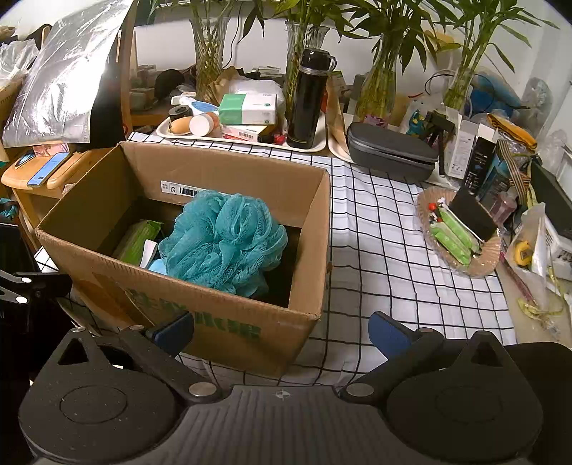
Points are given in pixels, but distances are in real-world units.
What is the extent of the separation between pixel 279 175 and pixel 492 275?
1.548 ft

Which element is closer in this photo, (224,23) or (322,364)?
(322,364)

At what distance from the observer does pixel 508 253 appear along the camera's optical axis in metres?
0.418

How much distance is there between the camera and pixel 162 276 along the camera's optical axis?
0.518ft

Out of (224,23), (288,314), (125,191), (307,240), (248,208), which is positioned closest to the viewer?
(288,314)

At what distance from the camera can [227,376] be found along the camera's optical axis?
10.61 inches

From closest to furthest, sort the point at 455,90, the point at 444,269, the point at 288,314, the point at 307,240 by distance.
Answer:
the point at 288,314
the point at 307,240
the point at 444,269
the point at 455,90

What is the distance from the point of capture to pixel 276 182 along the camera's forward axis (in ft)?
0.915

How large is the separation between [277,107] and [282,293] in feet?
1.599

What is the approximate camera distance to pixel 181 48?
949mm

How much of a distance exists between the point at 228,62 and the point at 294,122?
79.4cm

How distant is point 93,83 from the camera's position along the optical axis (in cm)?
49.4

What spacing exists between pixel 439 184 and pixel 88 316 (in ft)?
2.552

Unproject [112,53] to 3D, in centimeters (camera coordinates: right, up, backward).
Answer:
(-49.4, 56.6, -49.7)

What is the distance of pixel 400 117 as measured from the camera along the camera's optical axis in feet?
2.500

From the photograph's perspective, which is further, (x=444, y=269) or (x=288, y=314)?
(x=444, y=269)

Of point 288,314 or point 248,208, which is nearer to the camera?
point 288,314

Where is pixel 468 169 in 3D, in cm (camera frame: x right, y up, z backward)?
(47.9, 20.6, -54.9)

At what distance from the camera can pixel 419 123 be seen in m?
0.610

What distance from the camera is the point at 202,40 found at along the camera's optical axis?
53.1 centimetres

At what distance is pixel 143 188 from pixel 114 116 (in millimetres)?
598

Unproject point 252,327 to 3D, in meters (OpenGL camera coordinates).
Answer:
(-0.021, -0.054, -0.180)

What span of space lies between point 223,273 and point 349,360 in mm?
201
